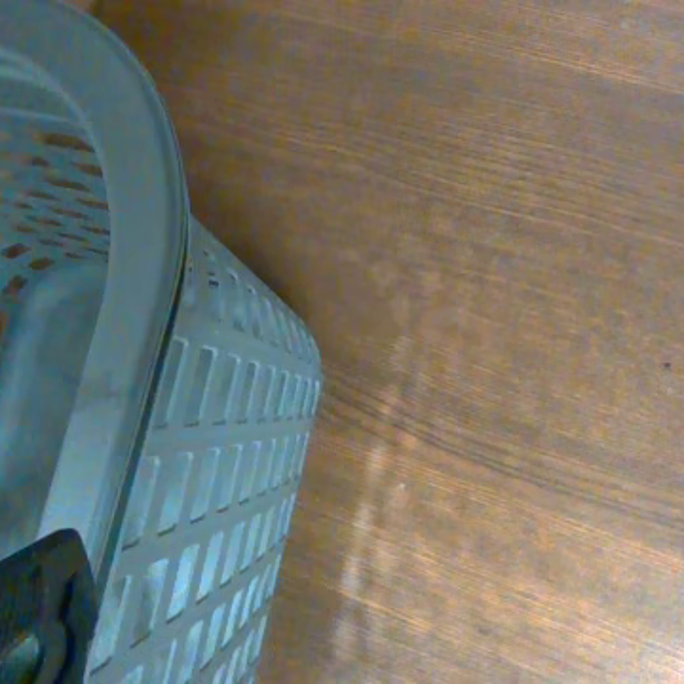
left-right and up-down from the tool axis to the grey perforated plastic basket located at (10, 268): Left: 0.265m, down: 0.065m.
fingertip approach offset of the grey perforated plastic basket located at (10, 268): 0.324m.
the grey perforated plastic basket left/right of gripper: Left.
